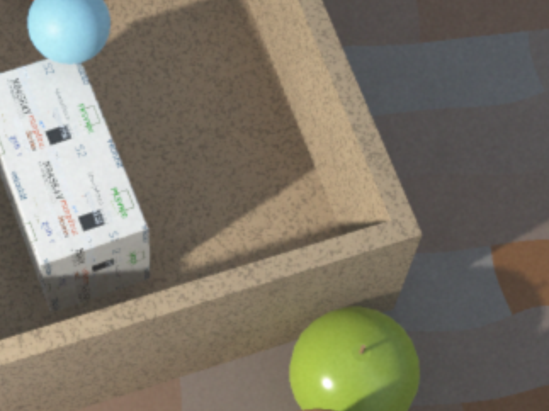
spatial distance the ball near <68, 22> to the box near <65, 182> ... 0.09 m
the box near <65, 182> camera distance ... 0.89 m
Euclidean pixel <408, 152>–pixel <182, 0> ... 0.19 m
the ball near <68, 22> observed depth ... 0.88 m
